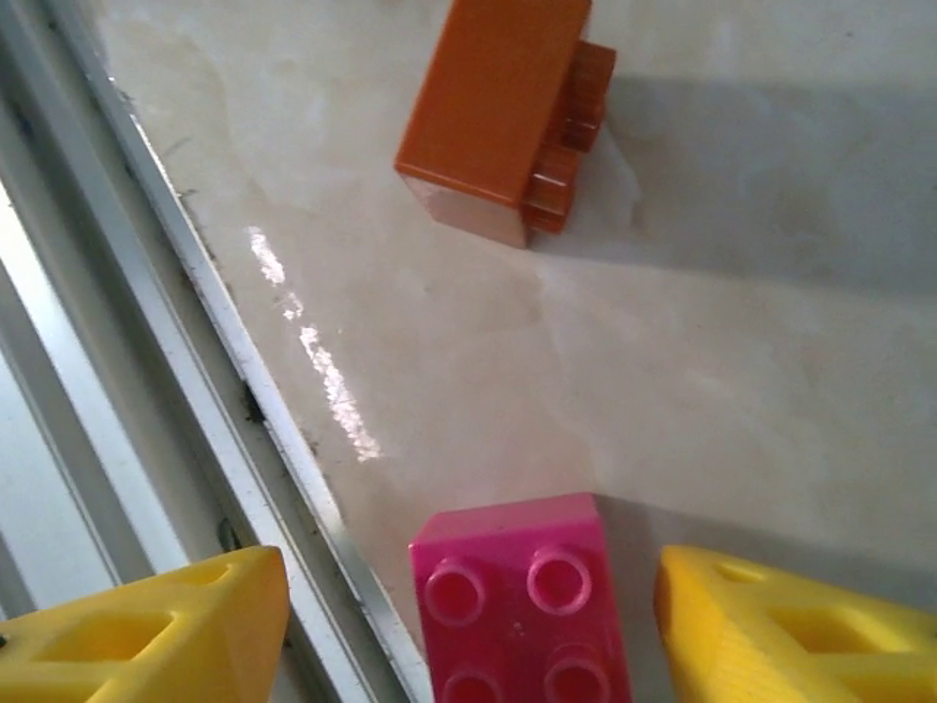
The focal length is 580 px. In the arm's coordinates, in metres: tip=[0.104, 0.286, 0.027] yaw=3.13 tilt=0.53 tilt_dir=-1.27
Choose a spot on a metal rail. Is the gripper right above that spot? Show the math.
Metal rail: pixel (191, 336)
Spot straight below the gripper: (472, 575)
Offset right in the picture ≈ -0.068 m
Offset up in the picture ≈ 0.042 m
Picture right, in the arm's axes = (cos(yaw), sin(yaw)) = (cos(3.13), sin(3.13)) = (-1.000, 0.012)
Picture up, in the arm's axes = (-sin(yaw), cos(yaw)) = (-0.012, -1.000)
Move = offset right × picture right + offset up × picture up = -0.068 × (-1.000, 0.012) + 0.042 × (-0.012, -1.000) = (0.067, -0.043) m
Target = tip + move = (0.104, 0.286) + (0.067, -0.043) = (0.171, 0.243) m
Length of the move = √(0.067² + (-0.043)²) = 0.080 m
Lined up (within 0.02 m)? 0.080 ≥ 0.02, so no
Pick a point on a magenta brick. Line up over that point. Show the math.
Magenta brick: pixel (516, 602)
Spot straight below the gripper: (472, 575)
Offset right in the picture ≈ 0.008 m
Offset up in the picture ≈ -0.003 m
Picture right, in the arm's axes = (cos(yaw), sin(yaw)) = (cos(3.13), sin(3.13)) = (-1.000, 0.012)
Picture up, in the arm's axes = (-sin(yaw), cos(yaw)) = (-0.012, -1.000)
Move = offset right × picture right + offset up × picture up = 0.008 × (-1.000, 0.012) + (-0.003) × (-0.012, -1.000) = (-0.008, 0.003) m
Target = tip + move = (0.104, 0.286) + (-0.008, 0.003) = (0.096, 0.289) m
Length of the move = √((-0.008)² + 0.003²) = 0.009 m
Lined up before the move (within 0.02 m)? 0.009 < 0.02, so yes
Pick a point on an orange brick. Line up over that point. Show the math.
Orange brick: pixel (499, 117)
Spot straight below the gripper: (472, 575)
Offset right in the picture ≈ 0.007 m
Offset up in the picture ≈ 0.068 m
Picture right, in the arm's axes = (cos(yaw), sin(yaw)) = (cos(3.13), sin(3.13)) = (-1.000, 0.012)
Picture up, in the arm's axes = (-sin(yaw), cos(yaw)) = (-0.012, -1.000)
Move = offset right × picture right + offset up × picture up = 0.007 × (-1.000, 0.012) + 0.068 × (-0.012, -1.000) = (-0.008, -0.068) m
Target = tip + move = (0.104, 0.286) + (-0.008, -0.068) = (0.096, 0.218) m
Length of the move = √((-0.008)² + (-0.068)²) = 0.068 m
Lined up before the move (within 0.02 m)? 0.068 ≥ 0.02, so no
